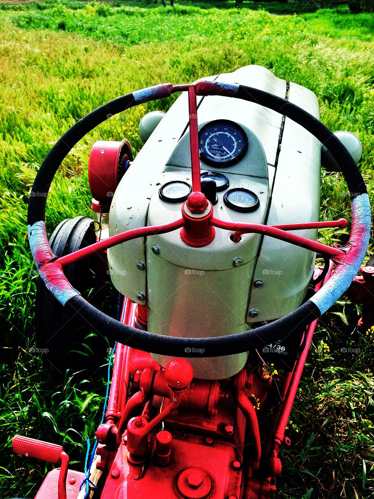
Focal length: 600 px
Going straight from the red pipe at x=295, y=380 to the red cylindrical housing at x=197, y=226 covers 0.567 meters.
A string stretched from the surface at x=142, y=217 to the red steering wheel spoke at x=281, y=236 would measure 0.273 meters.
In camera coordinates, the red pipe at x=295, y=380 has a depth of 1.273 meters.
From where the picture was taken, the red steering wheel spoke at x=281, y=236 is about 0.816 meters away.
